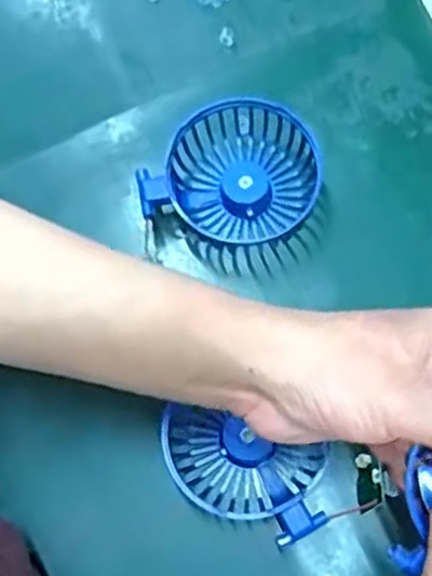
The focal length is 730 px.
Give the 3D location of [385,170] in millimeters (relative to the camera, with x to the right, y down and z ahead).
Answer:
(105, -72, 454)

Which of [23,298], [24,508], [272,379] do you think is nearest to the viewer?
[272,379]

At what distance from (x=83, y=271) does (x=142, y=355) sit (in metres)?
0.042

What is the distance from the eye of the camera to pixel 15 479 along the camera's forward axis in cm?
41.8

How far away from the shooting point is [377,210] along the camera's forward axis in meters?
0.447

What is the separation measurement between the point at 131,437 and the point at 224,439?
60mm

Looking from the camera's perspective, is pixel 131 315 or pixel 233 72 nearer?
pixel 131 315

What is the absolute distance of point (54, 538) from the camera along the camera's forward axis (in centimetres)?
41.4

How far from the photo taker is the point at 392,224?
1.462 feet

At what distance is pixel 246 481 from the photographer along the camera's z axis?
399 mm

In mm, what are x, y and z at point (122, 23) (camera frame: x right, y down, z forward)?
(-60, -172, 510)

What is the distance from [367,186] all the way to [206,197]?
99 mm

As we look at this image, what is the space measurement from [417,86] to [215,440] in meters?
0.257

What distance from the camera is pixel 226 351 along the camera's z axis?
288 millimetres

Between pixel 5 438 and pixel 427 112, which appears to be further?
pixel 427 112

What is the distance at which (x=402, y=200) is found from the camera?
1.467 feet

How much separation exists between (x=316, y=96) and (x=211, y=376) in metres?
0.252

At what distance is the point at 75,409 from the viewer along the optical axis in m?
0.423

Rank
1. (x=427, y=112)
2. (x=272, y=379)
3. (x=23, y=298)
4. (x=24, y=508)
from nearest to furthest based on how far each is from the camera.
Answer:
(x=272, y=379) < (x=23, y=298) < (x=24, y=508) < (x=427, y=112)

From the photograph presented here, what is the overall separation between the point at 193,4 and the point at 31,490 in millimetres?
325

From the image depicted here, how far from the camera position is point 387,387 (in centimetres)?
27.4

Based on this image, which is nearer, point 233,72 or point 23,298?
point 23,298

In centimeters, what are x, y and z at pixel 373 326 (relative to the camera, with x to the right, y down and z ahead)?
(6.2, 1.6, 28.5)
